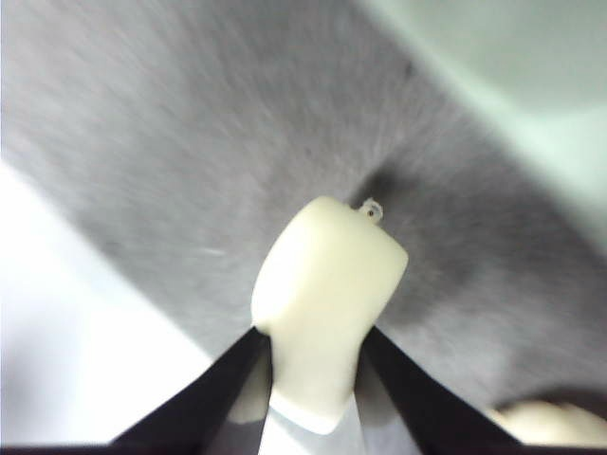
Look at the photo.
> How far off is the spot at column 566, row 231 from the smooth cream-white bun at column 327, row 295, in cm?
9.2 cm
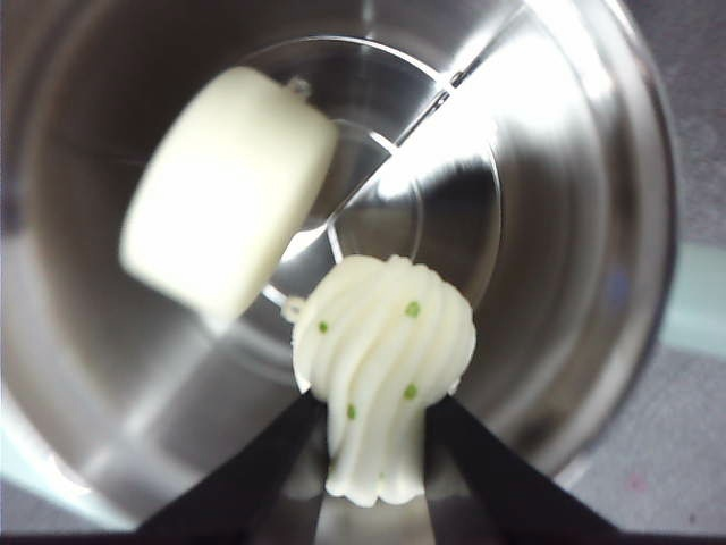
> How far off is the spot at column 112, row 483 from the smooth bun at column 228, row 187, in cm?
7.6 cm
